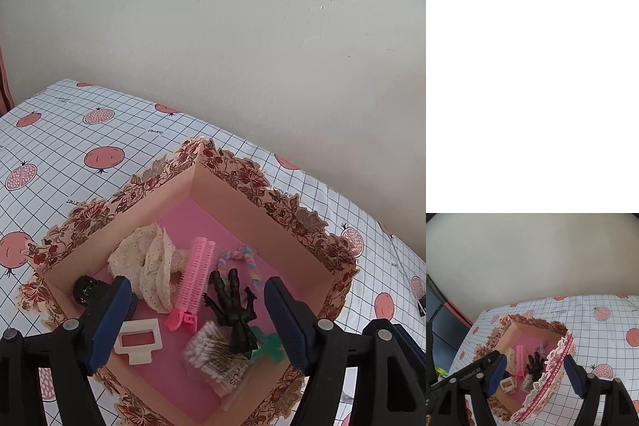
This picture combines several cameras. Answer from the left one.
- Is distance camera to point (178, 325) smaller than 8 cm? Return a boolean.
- False
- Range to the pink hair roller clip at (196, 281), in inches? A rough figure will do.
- The camera is 9 in from the pink hair roller clip at (196, 281).
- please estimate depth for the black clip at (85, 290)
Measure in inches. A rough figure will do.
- The depth is 8 in.
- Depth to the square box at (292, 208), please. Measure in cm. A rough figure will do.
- Approximately 22 cm.
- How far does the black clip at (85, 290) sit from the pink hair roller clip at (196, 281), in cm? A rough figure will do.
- ~12 cm
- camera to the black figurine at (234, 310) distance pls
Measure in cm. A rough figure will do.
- I'd say 22 cm.
